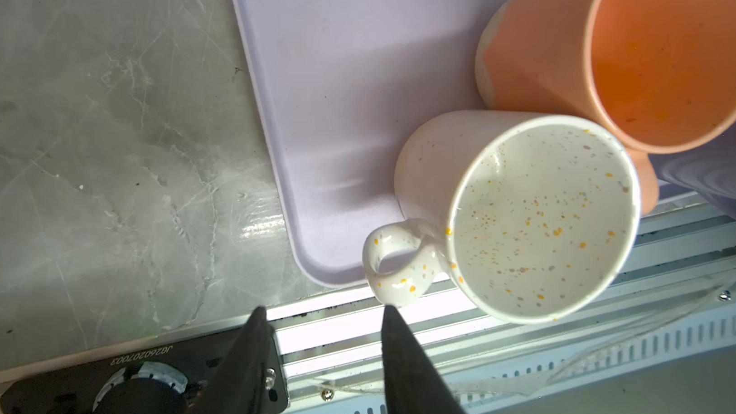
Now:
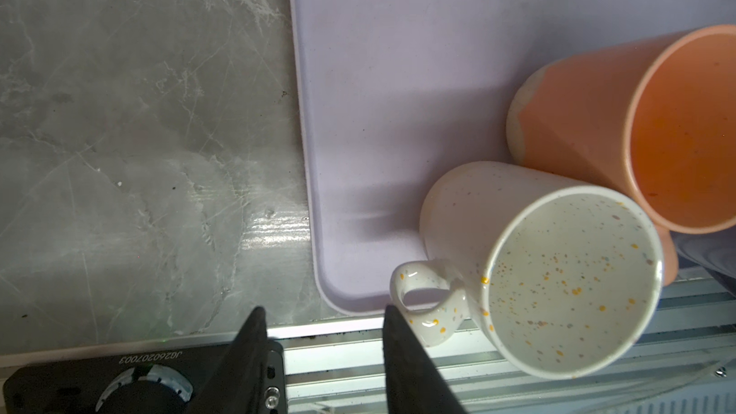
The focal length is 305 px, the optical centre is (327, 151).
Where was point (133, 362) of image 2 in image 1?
[124, 362]
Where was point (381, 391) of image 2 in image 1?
[378, 360]
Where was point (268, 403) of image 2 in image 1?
[266, 385]
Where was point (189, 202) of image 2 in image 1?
[155, 197]
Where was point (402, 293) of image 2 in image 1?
[377, 259]
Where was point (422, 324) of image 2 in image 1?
[392, 286]
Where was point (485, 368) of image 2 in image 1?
[480, 324]
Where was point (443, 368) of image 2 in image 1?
[436, 331]
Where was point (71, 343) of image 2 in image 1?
[61, 352]
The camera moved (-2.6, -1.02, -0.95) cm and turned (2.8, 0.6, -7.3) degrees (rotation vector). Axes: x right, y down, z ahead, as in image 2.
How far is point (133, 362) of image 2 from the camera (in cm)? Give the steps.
Same point in image 1: (124, 362)
Lens distortion: small, but non-square pixels can throw off triangulation
Estimated depth: about 22.2 cm
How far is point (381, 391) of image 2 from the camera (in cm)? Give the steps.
Same point in image 1: (378, 360)
Lens distortion: small, but non-square pixels can throw off triangulation
Estimated depth: about 24.9 cm
